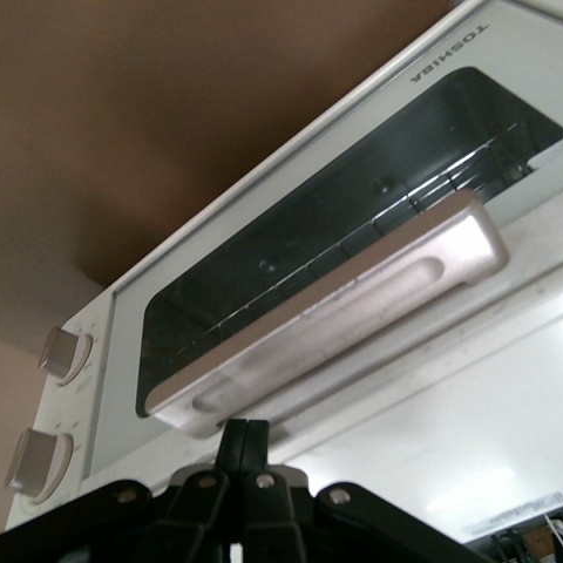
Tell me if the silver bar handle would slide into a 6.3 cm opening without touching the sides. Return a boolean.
True
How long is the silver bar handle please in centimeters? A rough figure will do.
13 cm
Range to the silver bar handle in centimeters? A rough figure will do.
14 cm
